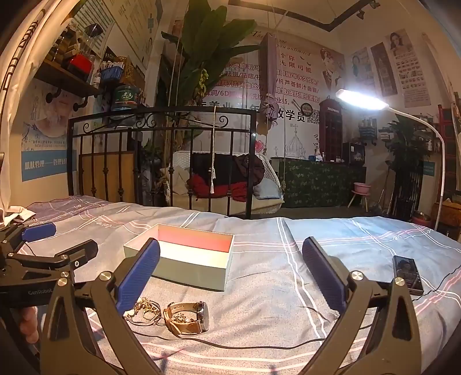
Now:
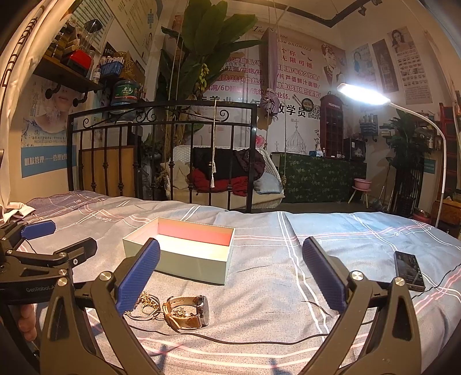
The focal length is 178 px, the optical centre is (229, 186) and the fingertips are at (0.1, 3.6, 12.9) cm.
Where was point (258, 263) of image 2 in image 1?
[257, 270]
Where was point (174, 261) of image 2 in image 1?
[174, 268]
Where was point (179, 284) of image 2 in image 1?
[179, 290]
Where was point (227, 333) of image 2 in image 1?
[227, 338]
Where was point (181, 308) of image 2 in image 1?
[181, 314]
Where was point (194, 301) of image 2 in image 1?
[194, 307]
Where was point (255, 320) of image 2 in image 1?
[254, 326]
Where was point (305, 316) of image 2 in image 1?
[303, 321]
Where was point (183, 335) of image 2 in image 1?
[183, 340]
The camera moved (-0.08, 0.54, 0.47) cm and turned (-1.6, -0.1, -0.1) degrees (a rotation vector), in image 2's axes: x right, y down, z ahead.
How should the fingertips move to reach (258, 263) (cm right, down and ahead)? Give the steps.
Match in image 1: (257, 270)
Lens distortion: small
Without the rotation = (257, 270) rotated by (1.6, 0.1, 0.1) degrees = (257, 264)
Disparity in x = 257 − 258 = -1 px, too small to triangulate
Estimated depth ≈ 32.0 cm
Right of the camera ≈ 5.5 cm
Down from the camera ≈ 15.0 cm
Offset = (right, down, depth) − fingertips = (5.5, 15.0, 32.0) − (0.1, 3.6, 12.9) = (5.4, 11.4, 19.1) cm
If I closed now, would that point be between the fingertips? no
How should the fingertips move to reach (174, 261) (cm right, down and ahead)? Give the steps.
Match in image 1: (174, 268)
Lens distortion: too large to triangulate
Estimated depth ≈ 26.5 cm
Right of the camera ≈ -9.0 cm
Down from the camera ≈ 12.4 cm
Offset = (right, down, depth) − fingertips = (-9.0, 12.4, 26.5) − (0.1, 3.6, 12.9) = (-9.1, 8.8, 13.6) cm
If I closed now, would that point be between the fingertips? no
